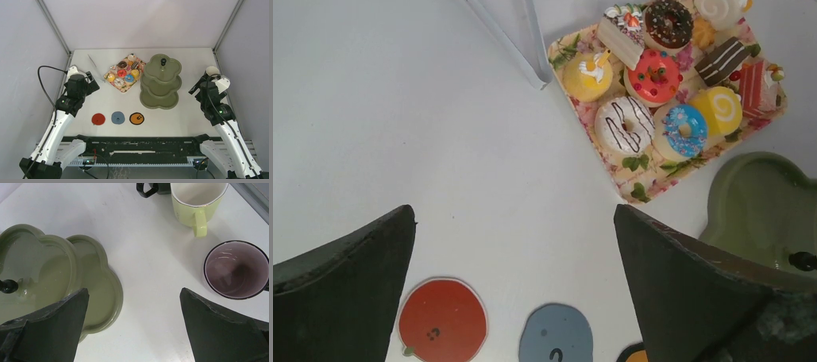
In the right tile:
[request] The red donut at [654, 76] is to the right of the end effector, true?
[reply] Yep
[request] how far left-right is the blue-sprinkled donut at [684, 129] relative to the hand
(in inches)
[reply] Right: 7.8 inches
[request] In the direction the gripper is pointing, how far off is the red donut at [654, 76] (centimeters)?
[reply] About 25.6 centimeters
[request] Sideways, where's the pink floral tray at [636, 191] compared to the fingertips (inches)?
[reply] Right: 5.5 inches
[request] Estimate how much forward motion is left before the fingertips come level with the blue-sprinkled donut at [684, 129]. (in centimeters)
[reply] About 21.2 centimeters
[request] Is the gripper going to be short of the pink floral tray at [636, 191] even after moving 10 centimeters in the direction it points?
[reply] Yep
